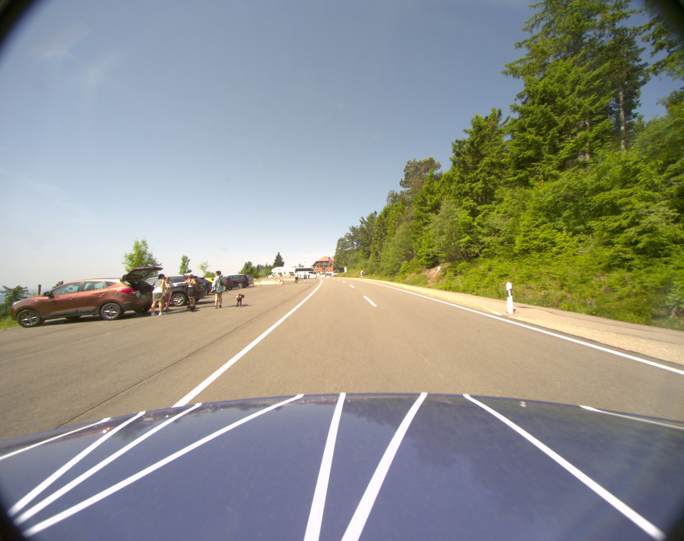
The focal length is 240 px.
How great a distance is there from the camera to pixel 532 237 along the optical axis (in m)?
13.1

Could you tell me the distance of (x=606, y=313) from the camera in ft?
24.8

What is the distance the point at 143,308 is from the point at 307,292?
1067cm

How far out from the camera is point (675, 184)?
8046 mm

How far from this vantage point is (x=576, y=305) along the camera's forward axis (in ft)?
28.8

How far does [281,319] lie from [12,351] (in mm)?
6658

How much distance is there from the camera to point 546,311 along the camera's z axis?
9340 millimetres

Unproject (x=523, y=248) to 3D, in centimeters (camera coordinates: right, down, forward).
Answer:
(999, -136, 1331)

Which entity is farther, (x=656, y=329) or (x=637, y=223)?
(x=637, y=223)

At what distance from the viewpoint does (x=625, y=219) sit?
8.94m

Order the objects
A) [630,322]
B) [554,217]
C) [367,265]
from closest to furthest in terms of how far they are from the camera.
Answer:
[630,322] → [554,217] → [367,265]

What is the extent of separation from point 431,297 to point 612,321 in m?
7.41

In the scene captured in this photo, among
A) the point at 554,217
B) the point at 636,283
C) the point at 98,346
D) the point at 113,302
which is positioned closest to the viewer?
the point at 98,346

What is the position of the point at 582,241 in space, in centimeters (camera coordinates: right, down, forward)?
(1128, -150, 1131)

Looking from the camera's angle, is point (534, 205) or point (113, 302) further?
point (534, 205)

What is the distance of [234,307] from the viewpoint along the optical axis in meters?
12.0

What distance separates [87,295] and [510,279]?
1958 cm

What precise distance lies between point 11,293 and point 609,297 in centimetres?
13584

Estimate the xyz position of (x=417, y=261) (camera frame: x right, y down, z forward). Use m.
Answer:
(9.86, -1.56, 31.75)

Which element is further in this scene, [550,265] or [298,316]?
[550,265]

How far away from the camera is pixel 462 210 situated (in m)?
22.0

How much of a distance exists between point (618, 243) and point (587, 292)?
2.42 metres

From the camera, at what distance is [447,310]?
9.64 m
